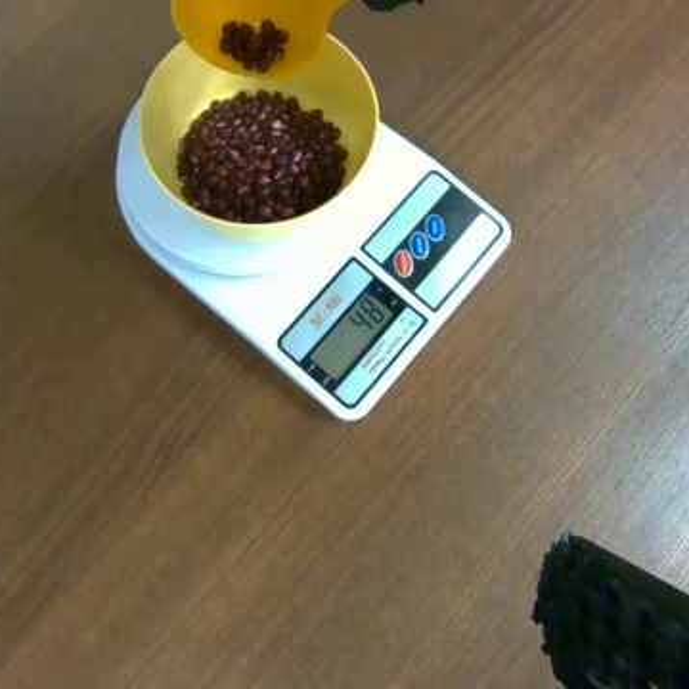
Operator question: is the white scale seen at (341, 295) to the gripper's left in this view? No.
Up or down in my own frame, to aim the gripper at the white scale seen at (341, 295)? Down.
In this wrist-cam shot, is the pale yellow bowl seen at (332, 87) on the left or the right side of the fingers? Right.
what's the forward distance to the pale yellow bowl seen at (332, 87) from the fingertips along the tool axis 29 centimeters.
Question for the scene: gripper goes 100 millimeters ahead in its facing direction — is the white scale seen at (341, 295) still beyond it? Yes.
